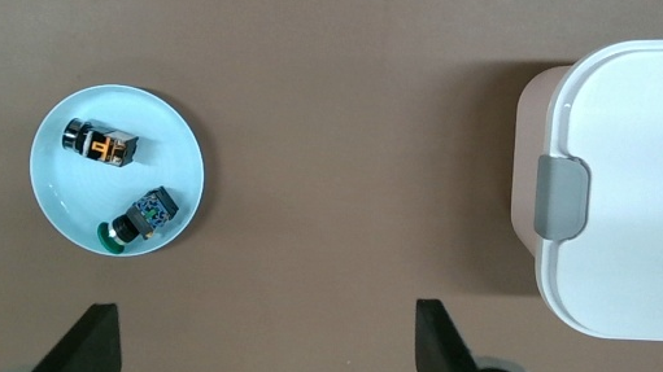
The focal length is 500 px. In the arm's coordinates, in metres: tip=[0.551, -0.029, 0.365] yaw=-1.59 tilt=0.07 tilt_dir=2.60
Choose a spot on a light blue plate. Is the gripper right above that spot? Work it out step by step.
Light blue plate: at (81, 192)
Going straight down, the gripper lands at: (304, 128)
Gap right in the picture ≈ -0.246 m
Gap up in the picture ≈ -0.068 m
Picture right, in the arm's axes = (cos(yaw), sin(yaw)) = (cos(-1.59), sin(-1.59)) = (-0.019, -1.000)
Picture up, in the arm's axes = (-sin(yaw), cos(yaw)) = (1.000, -0.019)
Move = gap right × picture right + gap up × picture up = -0.246 × (-0.019, -1.000) + (-0.068) × (1.000, -0.019) = (-0.063, 0.247) m
Target = tip + move = (0.551, -0.029) + (-0.063, 0.247) = (0.488, 0.218) m
Length of the move = √((-0.063)² + 0.247²) = 0.255 m
Lined up (within 0.02 m)? 0.255 ≥ 0.02, so no
